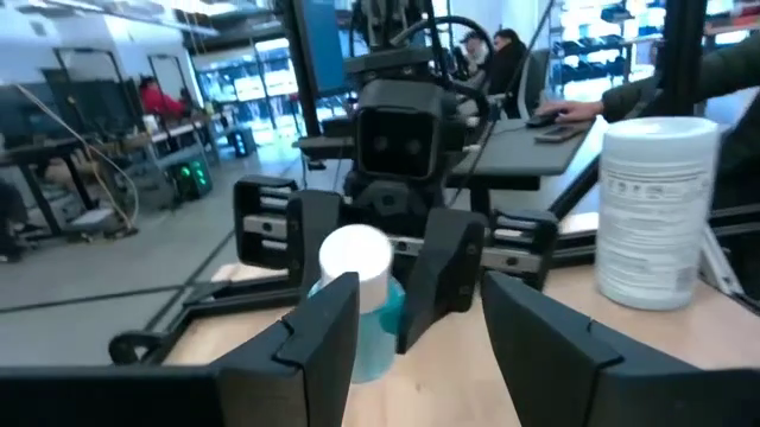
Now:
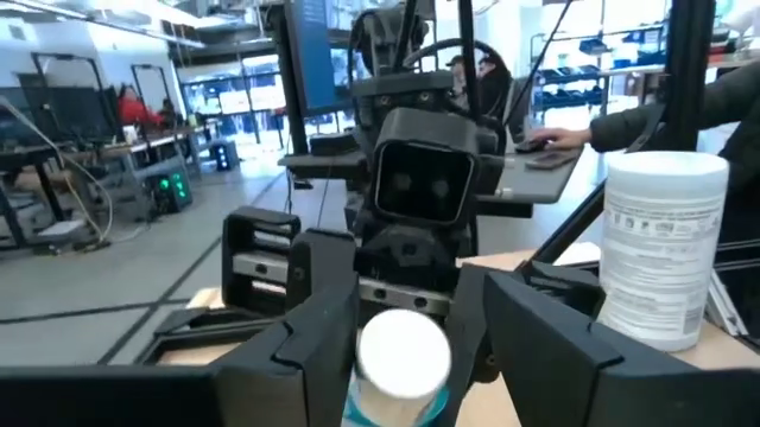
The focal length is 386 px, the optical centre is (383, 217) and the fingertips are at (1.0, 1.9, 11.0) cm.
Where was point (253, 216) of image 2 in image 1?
[257, 182]
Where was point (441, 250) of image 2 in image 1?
[418, 202]
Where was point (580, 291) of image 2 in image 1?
[540, 230]
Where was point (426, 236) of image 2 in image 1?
[402, 188]
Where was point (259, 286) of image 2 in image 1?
[268, 245]
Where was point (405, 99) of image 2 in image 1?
[389, 73]
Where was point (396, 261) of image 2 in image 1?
[378, 212]
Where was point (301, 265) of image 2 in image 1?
[295, 218]
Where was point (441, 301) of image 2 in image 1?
[417, 244]
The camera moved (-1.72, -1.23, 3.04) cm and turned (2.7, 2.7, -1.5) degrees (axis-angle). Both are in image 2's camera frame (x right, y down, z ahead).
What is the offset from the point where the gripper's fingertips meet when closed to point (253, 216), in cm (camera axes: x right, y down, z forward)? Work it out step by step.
In image 1: (257, 182)
Lens distortion: small
Corrected for the turn = (257, 182) rotated by (-2.7, -2.7, 1.5) degrees = (238, 196)
Parallax in y = 196 - 216 = -20 px
Pixels from centre = 196 - 217 = -21 px
Depth = (focal length * move down - pixels from centre * move ahead) / parallax = (386 * (-1.23) - (-21) * 3.04) / (-20) = (-474.78 - (-63.84)) / (-20) = -410.94 / (-20) = 20.5 cm
Right of the camera = (x - centre x) * depth / focal length = (253 - 383) * 20.5 / 386 = -6.9 cm
Down from the camera = (y - centre y) * depth / focal length = (216 - 217) * 20.5 / 386 = -0.1 cm
Offset = (right, down, depth) - fingertips = (-6.9, -0.1, 20.5) - (1.0, 1.9, 11.0) = (-7.9, -2.0, 9.5) cm
Between the fingers? no
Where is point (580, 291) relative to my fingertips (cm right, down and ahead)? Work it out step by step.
In image 1: (540, 230)
Lens distortion: small
Corrected for the turn = (540, 230) rotated by (-2.7, -2.7, 1.5) degrees = (519, 252)
Parallax in x = 519 - 580 = -61 px
Pixels from centre = 519 - 383 = 136 px
Depth = (focal length * move right - pixels from centre * move ahead) / parallax = (386 * (-1.72) - 136 * 3.04) / (-61) = (-663.92 - 413.44) / (-61) = -1077.36 / (-61) = 17.7 cm
Right of the camera = (x - centre x) * depth / focal length = (580 - 383) * 17.7 / 386 = 9.0 cm
Down from the camera = (y - centre y) * depth / focal length = (291 - 217) * 17.7 / 386 = 3.4 cm
Offset = (right, down, depth) - fingertips = (9.0, 3.4, 17.7) - (1.0, 1.9, 11.0) = (8.0, 1.5, 6.7) cm
Between the fingers? no
